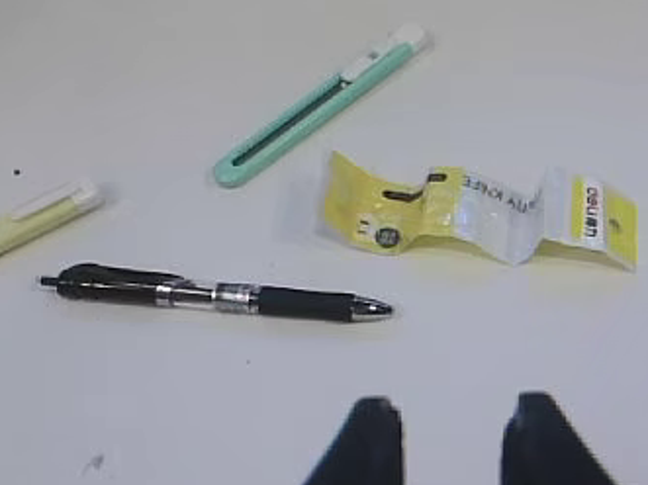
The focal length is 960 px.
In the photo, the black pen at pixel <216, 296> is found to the left of the gripper.
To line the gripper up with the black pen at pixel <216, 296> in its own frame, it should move 9 centimetres left and 11 centimetres down.
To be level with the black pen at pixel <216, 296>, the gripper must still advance 24 centimetres.
